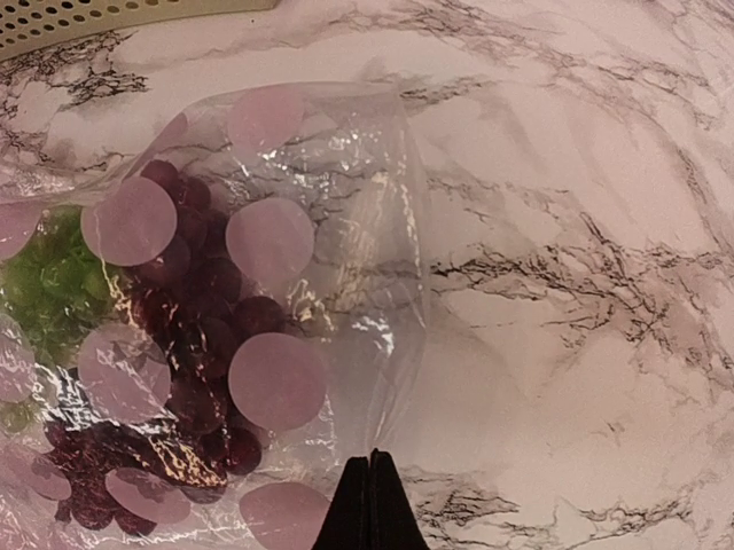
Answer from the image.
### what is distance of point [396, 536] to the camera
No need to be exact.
6 cm

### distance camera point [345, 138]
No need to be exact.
18 cm

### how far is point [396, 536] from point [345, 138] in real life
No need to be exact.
17 cm

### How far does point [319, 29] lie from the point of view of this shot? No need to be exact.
20 cm

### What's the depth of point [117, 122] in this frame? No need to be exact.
19 cm

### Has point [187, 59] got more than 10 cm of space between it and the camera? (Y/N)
Y

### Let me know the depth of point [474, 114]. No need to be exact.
19 cm

